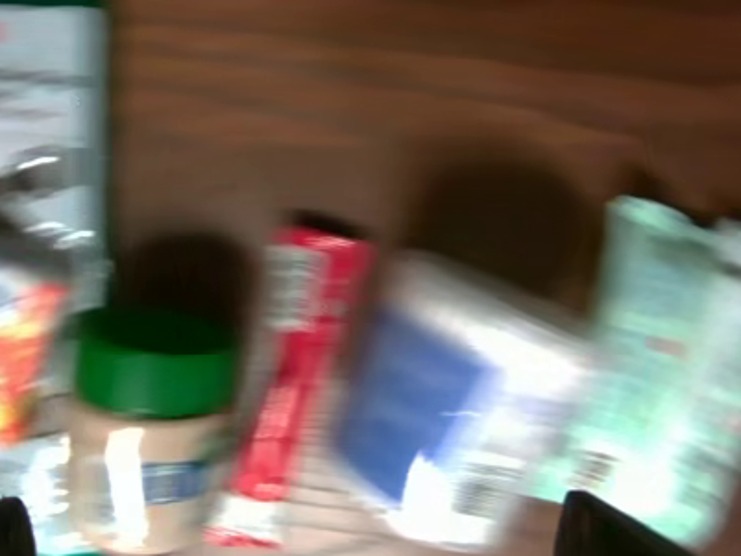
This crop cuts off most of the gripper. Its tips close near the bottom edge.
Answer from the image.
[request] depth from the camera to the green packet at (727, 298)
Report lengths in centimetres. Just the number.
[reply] 21.2
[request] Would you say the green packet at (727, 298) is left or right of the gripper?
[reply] right
